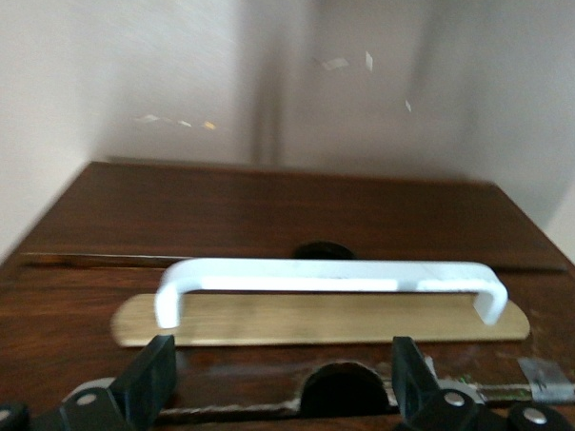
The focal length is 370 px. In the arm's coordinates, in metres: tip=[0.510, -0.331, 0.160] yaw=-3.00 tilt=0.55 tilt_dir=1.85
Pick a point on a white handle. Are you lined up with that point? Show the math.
White handle: pixel (246, 274)
Going straight down, the gripper lands at: (284, 346)
Gap right in the image ≈ -0.014 m
Gap up in the image ≈ 0.032 m
Image right, in the arm's axes = (cos(yaw), sin(yaw)) = (cos(-3.00), sin(-3.00)) = (-0.990, -0.141)
Image up, in the arm's axes = (-sin(yaw), cos(yaw)) = (0.141, -0.990)
Move = gap right × image right + gap up × image up = -0.014 × (-0.990, -0.141) + 0.032 × (0.141, -0.990) = (0.018, -0.030) m
New position = tip + move = (0.510, -0.331) + (0.018, -0.030) = (0.528, -0.361) m
Distance to move = √(0.018² + (-0.030)²) = 0.035 m
Lined up (within 0.02 m)? 0.035 ≥ 0.02, so no
